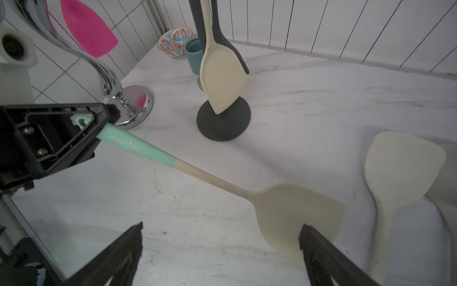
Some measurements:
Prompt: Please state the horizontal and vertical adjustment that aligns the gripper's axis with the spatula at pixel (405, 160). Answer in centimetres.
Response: Right by 30.2 cm, down by 5.3 cm.

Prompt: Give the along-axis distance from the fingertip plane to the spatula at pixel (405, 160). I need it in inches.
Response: About 6.4 in.

